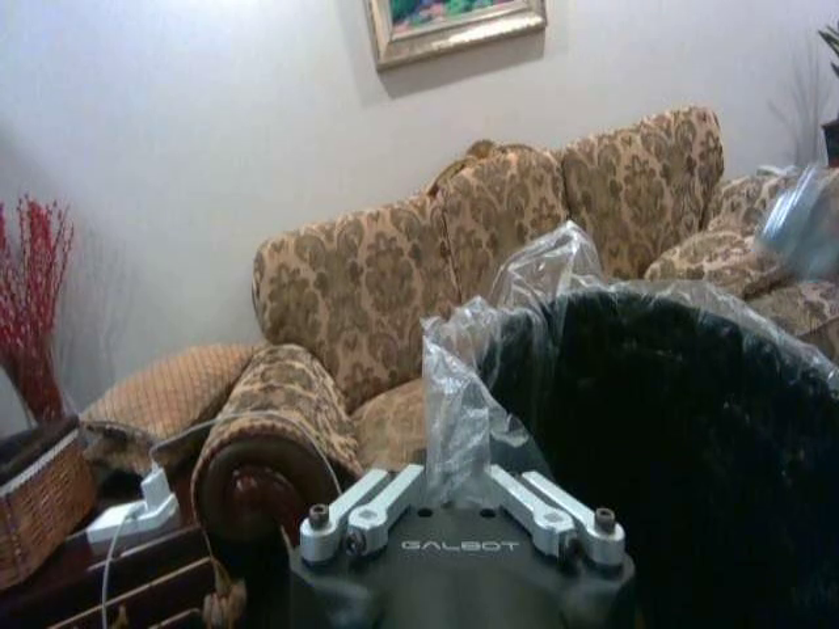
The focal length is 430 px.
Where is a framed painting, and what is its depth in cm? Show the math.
Location: (409, 29)
Opposite edges: (371, 34), (518, 34)
Size in pixels = 518 - 371 = 147 px
Actual size ≈ 66.0 cm
Distance from the camera = focal length * actual size / size in pixels = 430 * 66.0 / 147 = 193.1 cm
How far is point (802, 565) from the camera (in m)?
0.258
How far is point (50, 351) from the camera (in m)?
1.566
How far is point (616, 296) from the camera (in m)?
0.306
